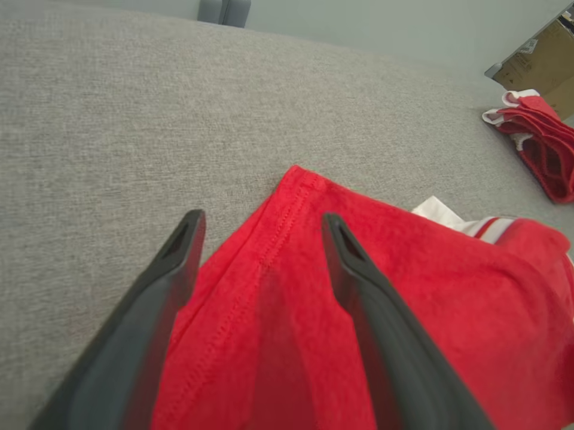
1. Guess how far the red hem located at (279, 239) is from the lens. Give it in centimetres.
The depth is 15.3 cm.
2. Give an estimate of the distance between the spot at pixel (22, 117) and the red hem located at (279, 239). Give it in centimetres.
~13.9 cm
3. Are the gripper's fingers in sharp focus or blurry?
Blurry, out of focus
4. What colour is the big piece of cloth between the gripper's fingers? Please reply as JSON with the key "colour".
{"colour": "red"}
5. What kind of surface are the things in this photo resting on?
They are lying on a flat grey surface with a woven, fabric-like texture.
